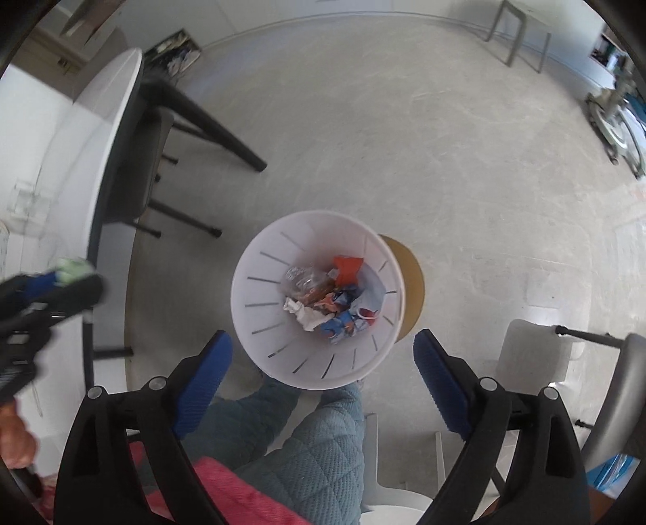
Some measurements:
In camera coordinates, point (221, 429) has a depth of 39.9cm.
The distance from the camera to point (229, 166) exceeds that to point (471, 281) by 28.4cm.
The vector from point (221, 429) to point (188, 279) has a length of 76.9cm.
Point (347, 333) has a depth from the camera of 45.6cm.
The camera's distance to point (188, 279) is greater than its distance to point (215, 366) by 90.7cm.
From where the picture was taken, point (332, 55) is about 98.0cm away.
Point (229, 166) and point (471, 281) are 110.0cm apart.
